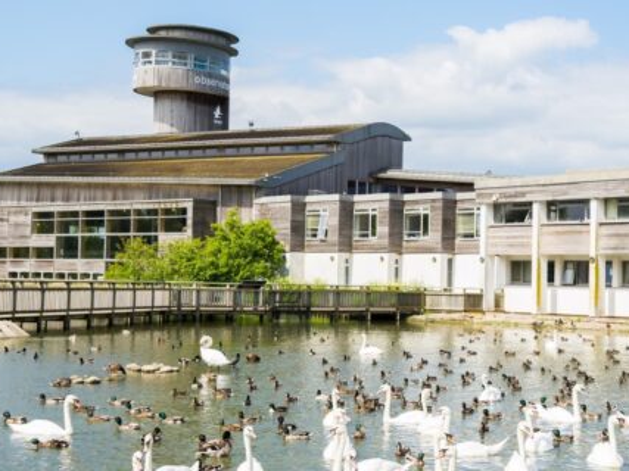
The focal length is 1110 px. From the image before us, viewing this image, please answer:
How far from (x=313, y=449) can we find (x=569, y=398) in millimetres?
10373

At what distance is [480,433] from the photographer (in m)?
25.4

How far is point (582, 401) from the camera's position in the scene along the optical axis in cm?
3078

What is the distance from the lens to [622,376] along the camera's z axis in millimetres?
34708

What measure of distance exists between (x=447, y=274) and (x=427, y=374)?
33515mm

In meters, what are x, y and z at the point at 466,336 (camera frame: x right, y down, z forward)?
(7.28, 4.84, 52.97)

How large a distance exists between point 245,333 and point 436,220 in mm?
21979

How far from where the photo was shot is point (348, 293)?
6257cm

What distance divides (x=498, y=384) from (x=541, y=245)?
97.6 ft

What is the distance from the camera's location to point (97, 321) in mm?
55589

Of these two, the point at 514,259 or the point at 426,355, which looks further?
the point at 514,259

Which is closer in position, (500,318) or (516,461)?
(516,461)

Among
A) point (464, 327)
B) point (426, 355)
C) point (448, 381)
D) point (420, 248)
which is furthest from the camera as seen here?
point (420, 248)

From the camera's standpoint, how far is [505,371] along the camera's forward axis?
1496 inches

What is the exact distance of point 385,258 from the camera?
71875 millimetres

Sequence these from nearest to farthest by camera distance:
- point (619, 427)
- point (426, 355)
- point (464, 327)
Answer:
point (619, 427), point (426, 355), point (464, 327)

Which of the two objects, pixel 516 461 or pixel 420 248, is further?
pixel 420 248

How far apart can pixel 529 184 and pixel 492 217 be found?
3.98m

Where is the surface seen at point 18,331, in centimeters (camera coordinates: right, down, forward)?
(-1223, 399, 4639)

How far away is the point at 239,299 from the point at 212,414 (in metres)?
31.9

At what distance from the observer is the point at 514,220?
65.4 metres

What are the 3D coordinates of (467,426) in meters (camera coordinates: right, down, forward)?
(3.71, 4.62, 26.75)

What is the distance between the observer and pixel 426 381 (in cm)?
3321
